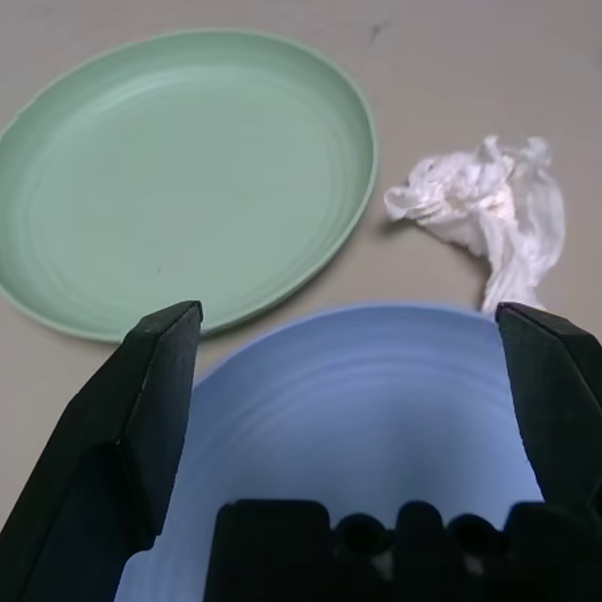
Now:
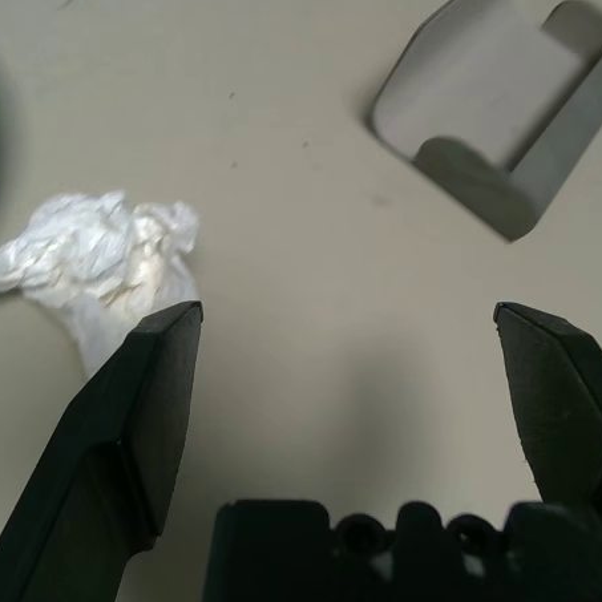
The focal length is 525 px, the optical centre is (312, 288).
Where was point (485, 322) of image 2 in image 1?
out of view
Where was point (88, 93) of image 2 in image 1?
[407, 96]
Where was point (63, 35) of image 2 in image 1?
[377, 62]
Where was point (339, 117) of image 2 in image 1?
[599, 73]
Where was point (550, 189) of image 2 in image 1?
out of view
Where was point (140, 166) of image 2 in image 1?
[459, 136]
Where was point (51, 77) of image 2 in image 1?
[380, 91]
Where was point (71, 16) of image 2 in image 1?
[378, 49]
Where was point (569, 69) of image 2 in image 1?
out of view
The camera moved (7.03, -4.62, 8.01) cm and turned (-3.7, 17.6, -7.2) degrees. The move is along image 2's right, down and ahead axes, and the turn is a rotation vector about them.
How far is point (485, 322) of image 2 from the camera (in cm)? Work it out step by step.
Same point in image 1: out of view, so can't triangulate
Depth by eye ≈ 21.2 cm
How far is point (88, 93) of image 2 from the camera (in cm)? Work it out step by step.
Same point in image 1: (407, 96)
Lens distortion: small
Without the rotation = (407, 96) rotated by (3.7, -17.6, 7.2) degrees = (271, 63)
Shift in x = 271 − 88 = 183 px
Pixels from centre = 271 − 312 = -41 px
Depth = (focal length × move right − pixels from centre × move ahead) ÷ shift = (525 × 7.03 − (-41) × 8.01) ÷ 183 = (3690.75 − (-328.41)) ÷ 183 = 4019.16 ÷ 183 = 22.0 cm
